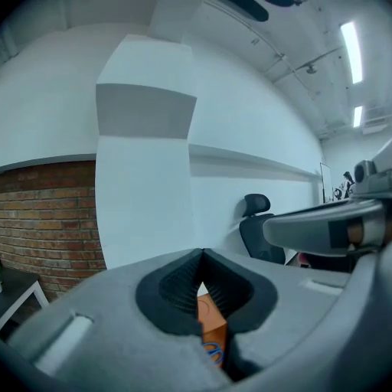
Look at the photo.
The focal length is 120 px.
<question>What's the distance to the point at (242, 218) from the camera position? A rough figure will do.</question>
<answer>About 92 cm.</answer>
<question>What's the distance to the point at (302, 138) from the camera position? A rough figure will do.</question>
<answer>About 145 cm.</answer>
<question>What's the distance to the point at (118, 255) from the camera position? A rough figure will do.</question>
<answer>About 40 cm.</answer>
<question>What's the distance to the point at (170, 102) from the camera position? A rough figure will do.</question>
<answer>About 38 cm.</answer>
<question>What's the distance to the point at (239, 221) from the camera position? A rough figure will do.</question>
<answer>About 90 cm.</answer>
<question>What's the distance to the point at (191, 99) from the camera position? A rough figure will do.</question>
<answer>About 40 cm.</answer>
